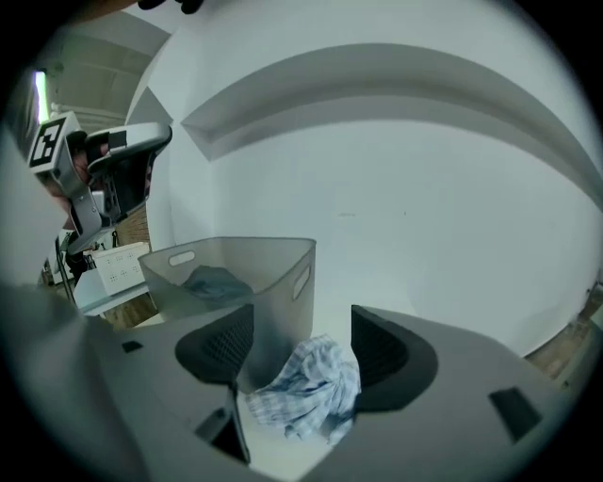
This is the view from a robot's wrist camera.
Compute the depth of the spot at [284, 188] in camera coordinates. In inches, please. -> 17.9 inches
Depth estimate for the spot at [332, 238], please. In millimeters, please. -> 432 millimeters
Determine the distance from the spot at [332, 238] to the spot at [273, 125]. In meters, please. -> 0.447 meters
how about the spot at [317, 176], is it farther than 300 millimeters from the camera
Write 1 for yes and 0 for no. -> 1
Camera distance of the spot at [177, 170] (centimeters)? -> 41.2 centimeters
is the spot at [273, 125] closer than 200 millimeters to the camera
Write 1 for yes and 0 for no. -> 0
